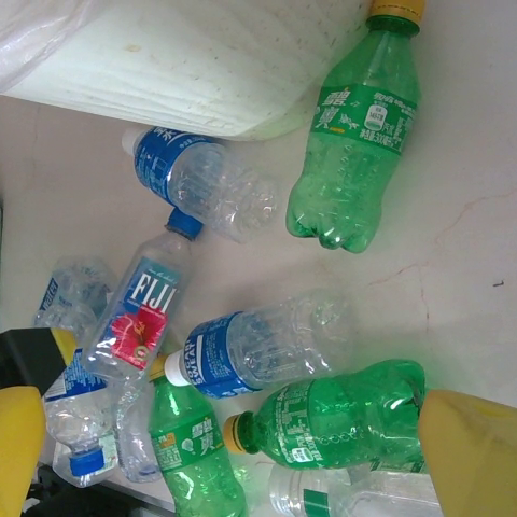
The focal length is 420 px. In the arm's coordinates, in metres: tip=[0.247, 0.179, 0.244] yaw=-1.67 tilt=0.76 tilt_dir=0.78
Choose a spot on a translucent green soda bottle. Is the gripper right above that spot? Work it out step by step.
Translucent green soda bottle: at (371, 91)
Going straight down, the gripper lands at: (437, 306)
Error right in the picture ≈ -0.026 m
Error up in the picture ≈ 0.130 m
Picture right, in the arm's axes = (cos(yaw), sin(yaw)) = (cos(-1.67), sin(-1.67)) = (-0.099, -0.995)
Picture up, in the arm's axes = (-sin(yaw), cos(yaw)) = (0.995, -0.099)
Move = error right × picture right + error up × picture up = -0.026 × (-0.099, -0.995) + 0.130 × (0.995, -0.099) = (0.132, 0.013) m
New position = tip + move = (0.247, 0.179) + (0.132, 0.013) = (0.379, 0.192) m
Distance to move = √(0.132² + 0.013²) = 0.133 m
Lined up (within 0.02 m)? 0.133 ≥ 0.02, so no
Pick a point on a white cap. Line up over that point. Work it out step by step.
White cap: at (171, 366)
Going straight down, the gripper lands at: (437, 306)
Error right in the picture ≈ -0.201 m
Error up in the picture ≈ -0.062 m
Picture right, in the arm's axes = (cos(yaw), sin(yaw)) = (cos(-1.67), sin(-1.67)) = (-0.099, -0.995)
Picture up, in the arm's axes = (-sin(yaw), cos(yaw)) = (0.995, -0.099)
Move = error right × picture right + error up × picture up = -0.201 × (-0.099, -0.995) + (-0.062) × (0.995, -0.099) = (-0.042, 0.206) m
New position = tip + move = (0.247, 0.179) + (-0.042, 0.206) = (0.205, 0.385) m
Distance to move = √((-0.042)² + 0.206²) = 0.210 m
Lined up before the move (within 0.02 m)? 0.210 ≥ 0.02, so no
